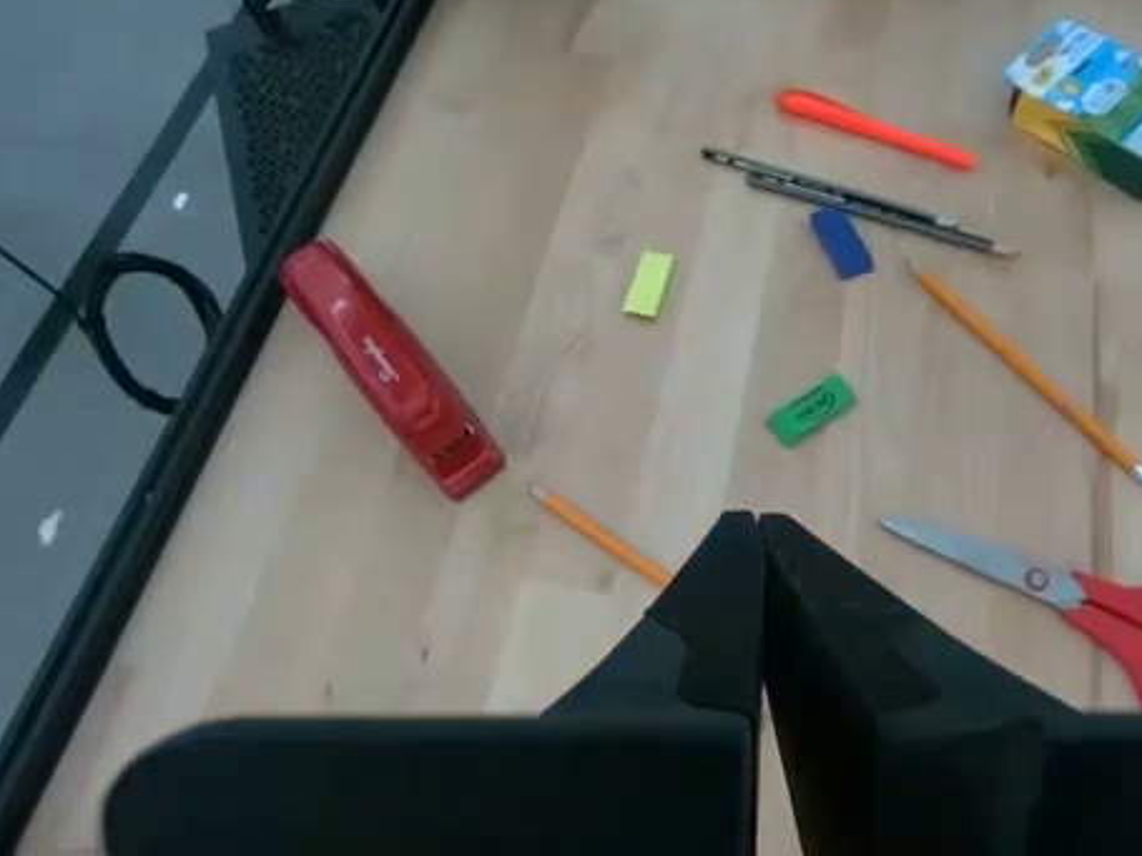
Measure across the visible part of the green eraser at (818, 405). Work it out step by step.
Physical size ≈ 4.8 cm
Edges: (775, 434), (846, 387)
Size in the image = √((846 − 775)² + (434 − 387)²) = 85 px
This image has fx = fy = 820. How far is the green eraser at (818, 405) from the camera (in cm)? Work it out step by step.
Depth = focal length × physical size / size in the image = 820 × 4.8 / 85 = 46.3 cm
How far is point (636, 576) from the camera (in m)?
0.420
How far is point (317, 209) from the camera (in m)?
0.536
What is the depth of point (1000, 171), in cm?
51.1
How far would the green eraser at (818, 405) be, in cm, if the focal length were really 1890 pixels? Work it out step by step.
Depth = focal length × physical size / size in the image = 1890 × 4.8 / 85 = 106.7 cm
